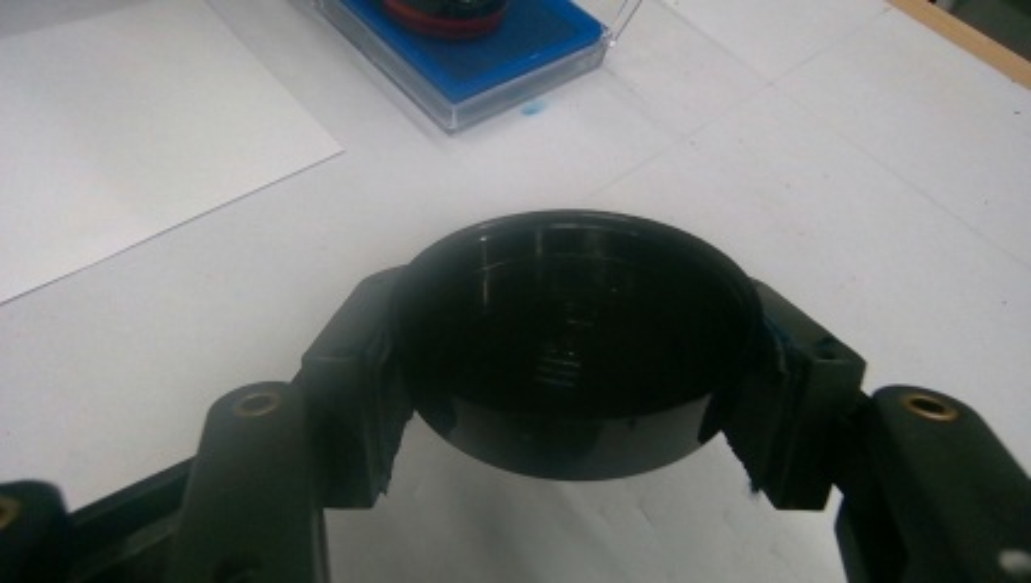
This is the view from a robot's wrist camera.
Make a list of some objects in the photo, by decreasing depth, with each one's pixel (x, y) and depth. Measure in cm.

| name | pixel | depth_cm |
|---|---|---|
| blue ink pad | [533, 35] | 21.3 |
| white paper sheet | [117, 129] | 16.9 |

